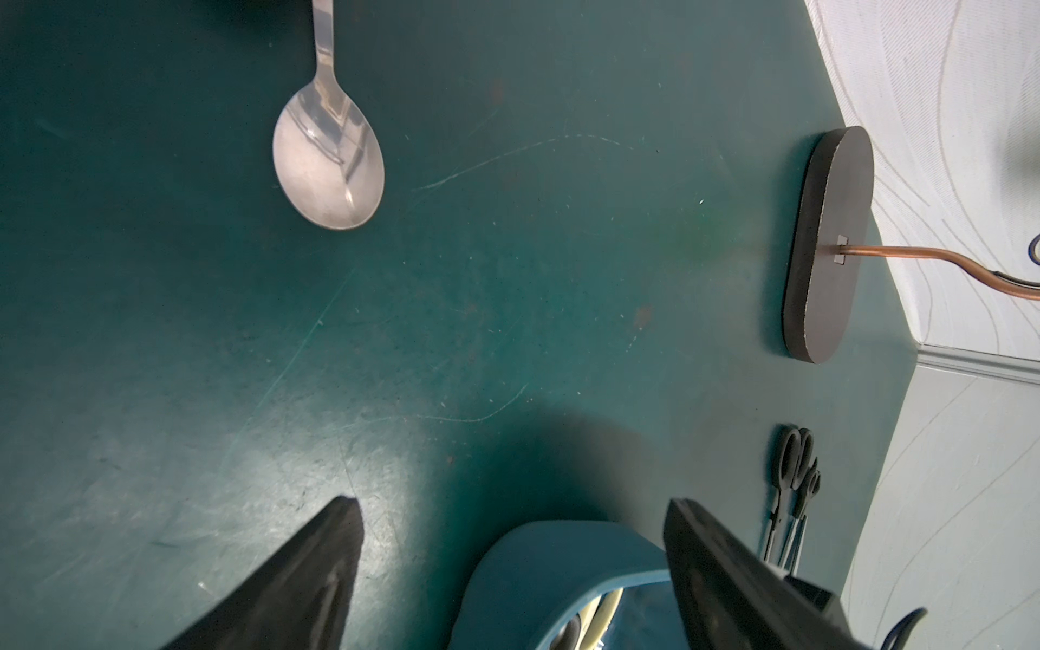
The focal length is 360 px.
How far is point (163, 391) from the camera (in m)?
0.125
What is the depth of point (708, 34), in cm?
24.6
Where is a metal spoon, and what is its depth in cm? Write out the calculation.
Position in the image: (330, 170)
Opposite edges: (274, 133), (356, 106)
Size in pixels = sqrt((356 - 274)**2 + (133 - 106)**2) = 86 px
Actual size ~ 2.8 cm
Distance = focal length * actual size / size in pixels = 360 * 2.8 / 86 = 11.7 cm
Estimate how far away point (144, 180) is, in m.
0.115
